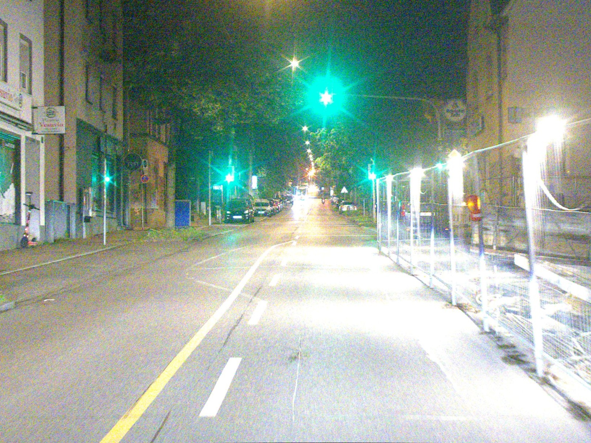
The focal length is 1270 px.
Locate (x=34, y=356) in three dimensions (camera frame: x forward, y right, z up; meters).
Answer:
(12.47, -2.56, -1.32)

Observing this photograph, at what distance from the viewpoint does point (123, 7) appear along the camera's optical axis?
5195 cm

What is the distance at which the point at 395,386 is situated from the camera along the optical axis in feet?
33.6

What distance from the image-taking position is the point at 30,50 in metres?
36.1

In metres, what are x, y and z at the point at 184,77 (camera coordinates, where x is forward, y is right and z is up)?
(44.81, -3.91, 5.05)

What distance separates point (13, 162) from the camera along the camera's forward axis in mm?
34710

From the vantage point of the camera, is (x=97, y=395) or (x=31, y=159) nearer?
(x=97, y=395)

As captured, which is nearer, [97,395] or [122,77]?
[97,395]

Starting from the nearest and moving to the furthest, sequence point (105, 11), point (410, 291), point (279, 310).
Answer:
point (279, 310)
point (410, 291)
point (105, 11)

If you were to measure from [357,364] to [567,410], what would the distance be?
107 inches

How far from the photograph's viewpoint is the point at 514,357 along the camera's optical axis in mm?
12072

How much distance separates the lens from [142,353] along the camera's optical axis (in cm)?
1274

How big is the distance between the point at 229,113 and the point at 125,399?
4067 centimetres

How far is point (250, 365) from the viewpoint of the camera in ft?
37.8

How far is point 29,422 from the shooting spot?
8.73m

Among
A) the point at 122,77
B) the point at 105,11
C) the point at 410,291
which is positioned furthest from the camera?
the point at 122,77

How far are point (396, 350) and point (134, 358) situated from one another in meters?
2.58

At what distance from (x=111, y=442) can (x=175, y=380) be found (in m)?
2.58

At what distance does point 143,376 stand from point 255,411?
211cm

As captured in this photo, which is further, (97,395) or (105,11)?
(105,11)

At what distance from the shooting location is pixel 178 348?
12832 millimetres

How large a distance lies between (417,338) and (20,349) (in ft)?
13.8

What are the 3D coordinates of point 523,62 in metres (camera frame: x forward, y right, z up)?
(42.48, 7.67, 5.30)
